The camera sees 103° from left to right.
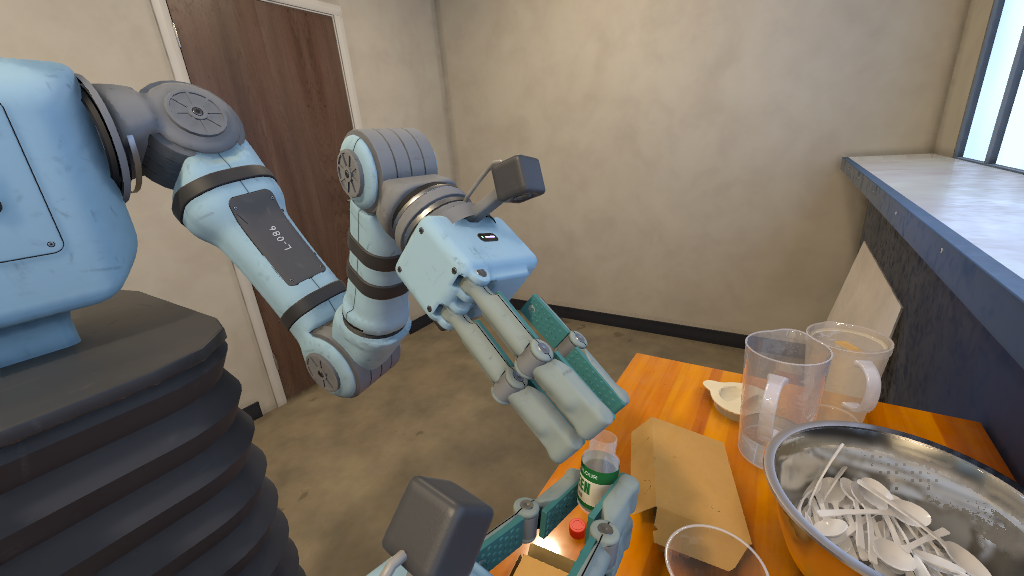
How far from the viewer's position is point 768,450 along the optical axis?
0.510 metres

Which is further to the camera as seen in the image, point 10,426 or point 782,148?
point 782,148

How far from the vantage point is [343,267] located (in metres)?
2.495

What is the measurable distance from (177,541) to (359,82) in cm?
259.9

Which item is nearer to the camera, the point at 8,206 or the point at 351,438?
the point at 8,206

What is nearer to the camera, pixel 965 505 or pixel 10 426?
pixel 10 426

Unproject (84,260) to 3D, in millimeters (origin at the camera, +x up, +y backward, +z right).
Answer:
(24, -358, -373)

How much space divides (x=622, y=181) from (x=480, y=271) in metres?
2.473

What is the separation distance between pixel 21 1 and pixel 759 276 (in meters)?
3.269

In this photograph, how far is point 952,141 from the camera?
5.153ft

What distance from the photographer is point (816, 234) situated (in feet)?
6.836

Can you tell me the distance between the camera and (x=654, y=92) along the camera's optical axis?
2.278 meters

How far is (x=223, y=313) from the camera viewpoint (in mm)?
1971

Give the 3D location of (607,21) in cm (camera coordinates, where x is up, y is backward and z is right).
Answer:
(149.1, -229.3, 53.4)

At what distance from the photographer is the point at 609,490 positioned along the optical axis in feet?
0.767

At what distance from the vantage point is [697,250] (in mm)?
2419

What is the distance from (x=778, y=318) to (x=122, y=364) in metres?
2.676

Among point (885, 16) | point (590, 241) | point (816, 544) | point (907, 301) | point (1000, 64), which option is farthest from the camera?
point (590, 241)

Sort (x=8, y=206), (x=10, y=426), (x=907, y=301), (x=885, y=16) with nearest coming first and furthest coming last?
1. (x=10, y=426)
2. (x=8, y=206)
3. (x=907, y=301)
4. (x=885, y=16)

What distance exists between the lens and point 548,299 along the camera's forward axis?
3.113 m

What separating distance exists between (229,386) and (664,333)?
2.617 m

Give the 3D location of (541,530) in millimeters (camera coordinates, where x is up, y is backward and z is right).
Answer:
(-139, -234, 17)

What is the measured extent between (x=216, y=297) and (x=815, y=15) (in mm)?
3032
